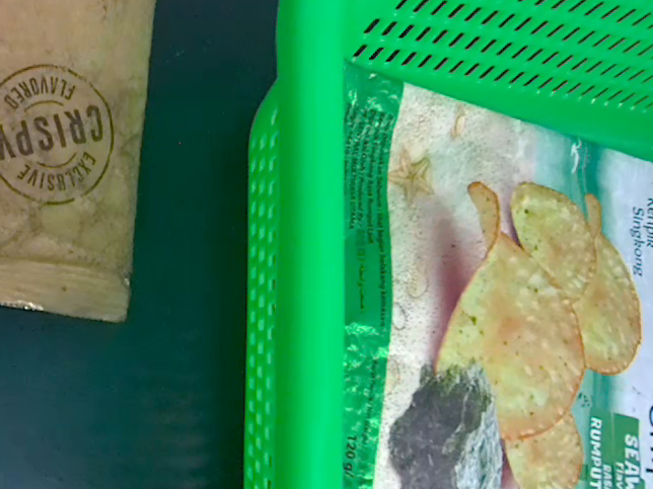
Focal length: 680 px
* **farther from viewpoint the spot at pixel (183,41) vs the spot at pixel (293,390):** the spot at pixel (183,41)
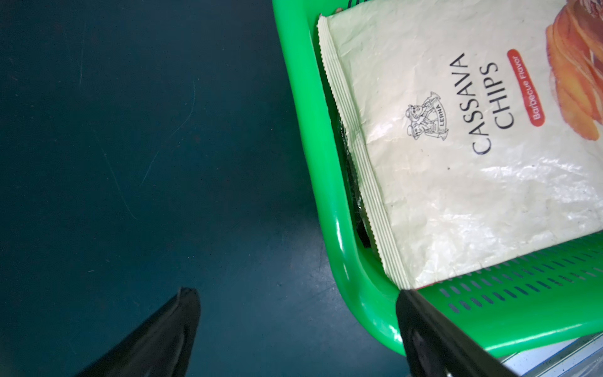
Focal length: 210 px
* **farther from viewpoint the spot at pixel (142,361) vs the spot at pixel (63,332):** the spot at pixel (63,332)
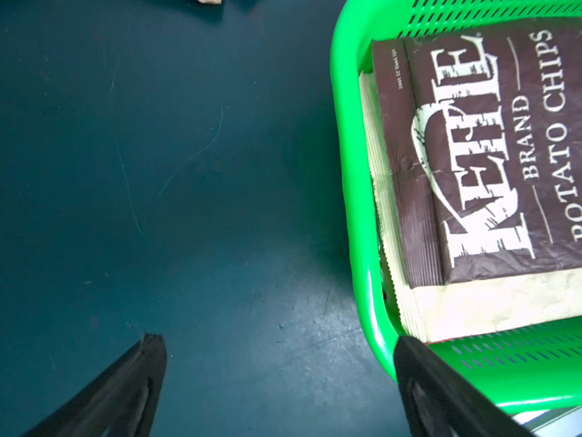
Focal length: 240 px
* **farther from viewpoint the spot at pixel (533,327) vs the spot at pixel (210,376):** the spot at pixel (210,376)
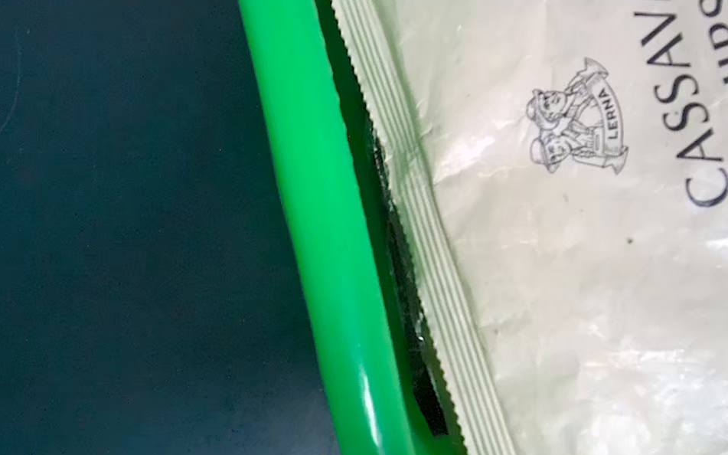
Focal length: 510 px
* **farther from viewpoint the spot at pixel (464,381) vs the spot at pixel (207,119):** the spot at pixel (207,119)
